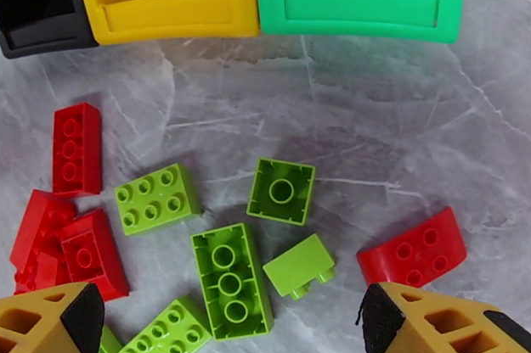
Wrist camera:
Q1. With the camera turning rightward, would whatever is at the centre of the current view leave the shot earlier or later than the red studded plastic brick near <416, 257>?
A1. Earlier

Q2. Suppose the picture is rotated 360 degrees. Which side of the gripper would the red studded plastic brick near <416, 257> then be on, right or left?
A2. Right

